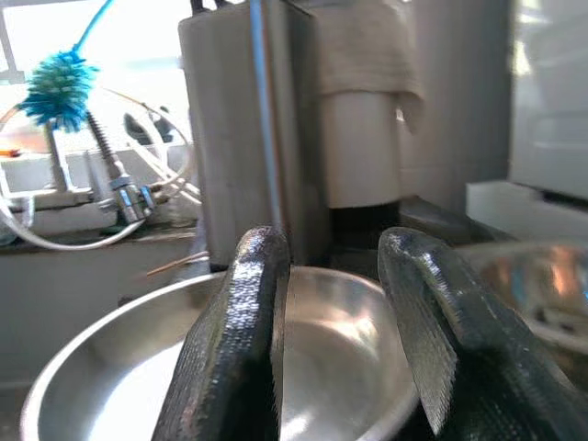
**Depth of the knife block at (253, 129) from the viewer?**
31.8 centimetres

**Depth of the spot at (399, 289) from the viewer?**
8.5 centimetres

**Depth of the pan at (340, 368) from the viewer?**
20.1 centimetres

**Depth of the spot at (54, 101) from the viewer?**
38.7 centimetres

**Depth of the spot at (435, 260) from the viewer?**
7.2 centimetres

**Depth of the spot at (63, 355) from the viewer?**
20.0 centimetres

